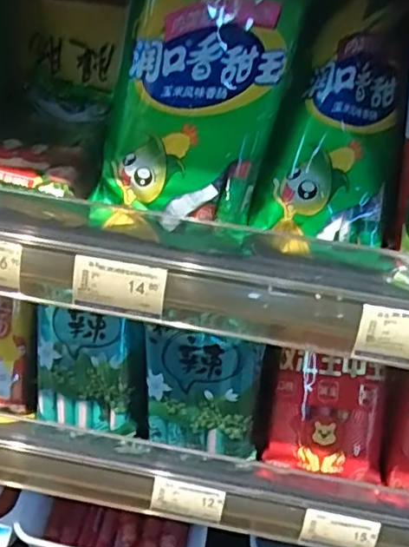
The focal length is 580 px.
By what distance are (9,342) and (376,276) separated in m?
0.347

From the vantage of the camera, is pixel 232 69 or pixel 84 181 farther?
pixel 84 181

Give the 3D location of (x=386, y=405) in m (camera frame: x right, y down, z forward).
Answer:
(0.164, 0.120, 0.531)

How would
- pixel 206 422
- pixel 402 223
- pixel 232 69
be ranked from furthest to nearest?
pixel 206 422 > pixel 402 223 > pixel 232 69

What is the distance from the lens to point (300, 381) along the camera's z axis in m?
0.528

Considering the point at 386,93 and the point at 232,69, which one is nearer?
the point at 232,69

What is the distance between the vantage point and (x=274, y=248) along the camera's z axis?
407mm

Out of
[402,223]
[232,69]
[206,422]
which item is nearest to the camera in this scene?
[232,69]

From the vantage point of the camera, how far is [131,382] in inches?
20.65

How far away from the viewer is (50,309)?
0.523m

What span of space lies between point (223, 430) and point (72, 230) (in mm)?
219

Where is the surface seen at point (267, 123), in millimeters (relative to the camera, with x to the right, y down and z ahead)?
(41, -97, 388)

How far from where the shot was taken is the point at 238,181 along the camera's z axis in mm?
393

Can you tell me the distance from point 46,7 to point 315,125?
0.925 feet

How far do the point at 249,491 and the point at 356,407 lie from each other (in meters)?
0.123

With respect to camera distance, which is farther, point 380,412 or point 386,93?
point 380,412

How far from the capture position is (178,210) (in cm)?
39.8

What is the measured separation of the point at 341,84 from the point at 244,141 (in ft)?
0.239

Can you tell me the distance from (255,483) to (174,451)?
0.258ft

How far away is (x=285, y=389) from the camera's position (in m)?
0.530

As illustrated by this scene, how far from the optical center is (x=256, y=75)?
375 millimetres

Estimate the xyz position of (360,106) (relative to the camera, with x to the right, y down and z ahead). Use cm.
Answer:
(10.3, -11.0, 39.9)

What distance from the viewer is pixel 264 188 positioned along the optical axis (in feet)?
1.314
